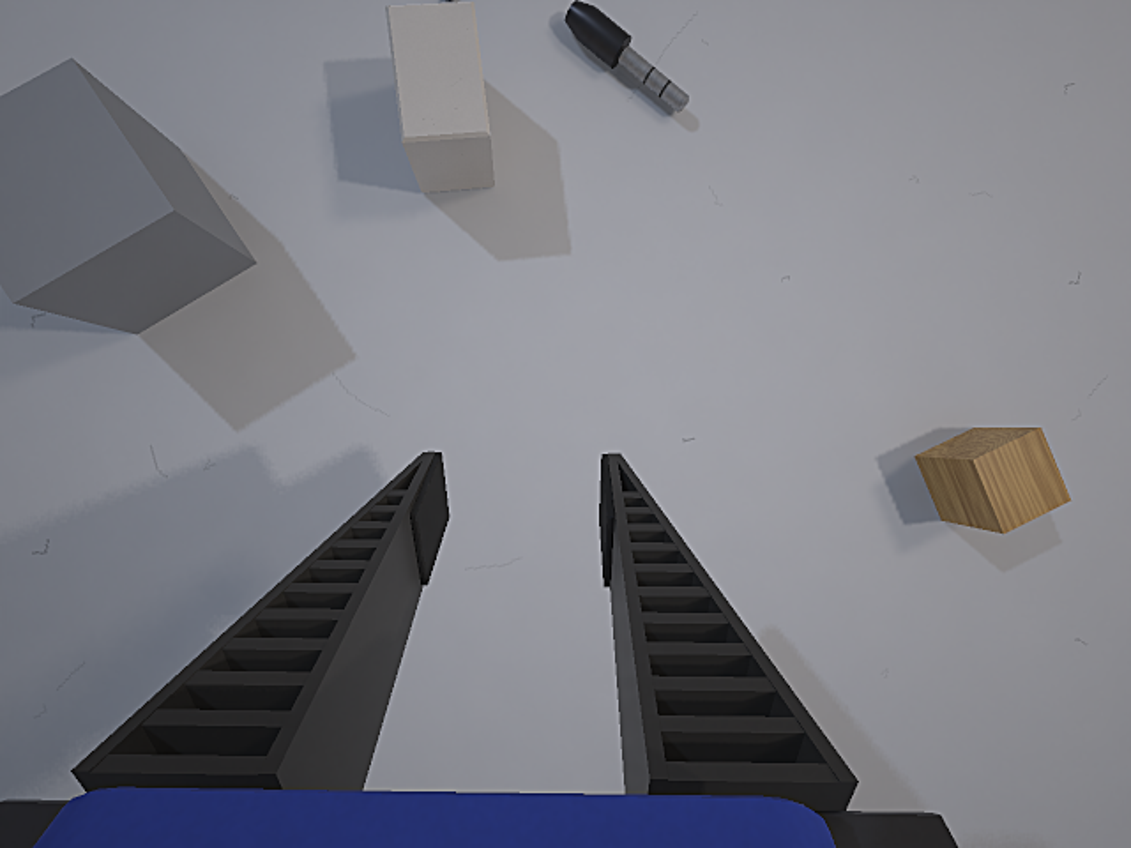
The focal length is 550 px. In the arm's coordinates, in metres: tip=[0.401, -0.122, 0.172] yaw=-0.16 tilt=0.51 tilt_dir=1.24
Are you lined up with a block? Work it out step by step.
Block: pixel (440, 94)
Going straight down, the gripper lands at: (520, 462)
Gap right in the picture ≈ -0.025 m
Gap up in the picture ≈ 0.112 m
Picture right, in the arm's axes = (cos(yaw), sin(yaw)) = (cos(-0.16), sin(-0.16)) = (0.987, -0.159)
Picture up, in the arm's axes = (-sin(yaw), cos(yaw)) = (0.159, 0.987)
Move = gap right × picture right + gap up × picture up = -0.025 × (0.987, -0.159) + 0.112 × (0.159, 0.987) = (-0.007, 0.115) m
Target = tip + move = (0.401, -0.122) + (-0.007, 0.115) = (0.394, -0.007) m
Distance to move = √((-0.007)² + 0.115²) = 0.115 m
Lined up (within 0.02 m)? 0.115 ≥ 0.02, so no
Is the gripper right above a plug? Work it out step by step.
Plug: pixel (617, 52)
Going straight down, the gripper lands at: (520, 462)
Gap right in the picture ≈ 0.033 m
Gap up in the picture ≈ 0.147 m
Picture right, in the arm's axes = (cos(yaw), sin(yaw)) = (cos(-0.16), sin(-0.16)) = (0.987, -0.159)
Picture up, in the arm's axes = (-sin(yaw), cos(yaw)) = (0.159, 0.987)
Move = gap right × picture right + gap up × picture up = 0.033 × (0.987, -0.159) + 0.147 × (0.159, 0.987) = (0.056, 0.140) m
Target = tip + move = (0.401, -0.122) + (0.056, 0.140) = (0.457, 0.018) m
Distance to move = √(0.056² + 0.140²) = 0.151 m
Lined up (within 0.02 m)? 0.151 ≥ 0.02, so no
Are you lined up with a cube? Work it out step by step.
Cube: pixel (994, 477)
Going straight down, the gripper lands at: (520, 462)
Gap right in the picture ≈ 0.162 m
Gap up in the picture ≈ -0.002 m
Picture right, in the arm's axes = (cos(yaw), sin(yaw)) = (cos(-0.16), sin(-0.16)) = (0.987, -0.159)
Picture up, in the arm's axes = (-sin(yaw), cos(yaw)) = (0.159, 0.987)
Move = gap right × picture right + gap up × picture up = 0.162 × (0.987, -0.159) + (-0.002) × (0.159, 0.987) = (0.160, -0.028) m
Target = tip + move = (0.401, -0.122) + (0.160, -0.028) = (0.561, -0.150) m
Distance to move = √(0.160² + (-0.028)²) = 0.162 m
Lined up (within 0.02 m)? 0.162 ≥ 0.02, so no
